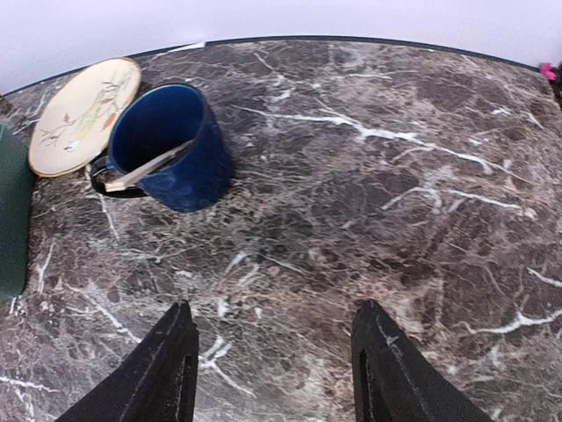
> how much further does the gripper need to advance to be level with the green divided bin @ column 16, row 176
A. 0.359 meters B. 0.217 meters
B
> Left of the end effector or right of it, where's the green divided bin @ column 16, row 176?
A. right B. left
B
